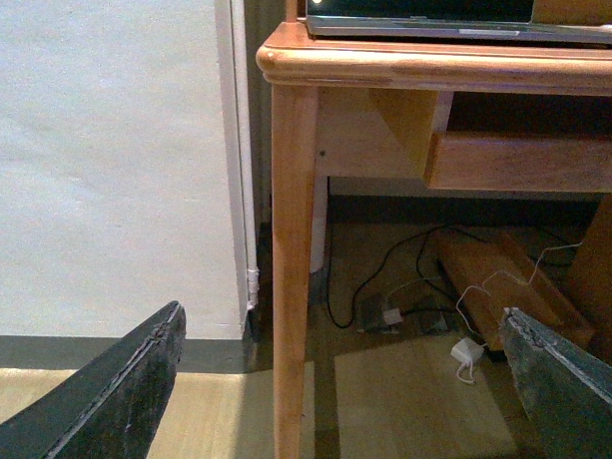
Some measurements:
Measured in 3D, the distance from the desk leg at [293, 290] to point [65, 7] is 51.1 centimeters.
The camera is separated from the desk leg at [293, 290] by 43.8 centimeters.
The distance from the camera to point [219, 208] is 73.4 centimeters.
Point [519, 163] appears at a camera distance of 33.1 centimeters.
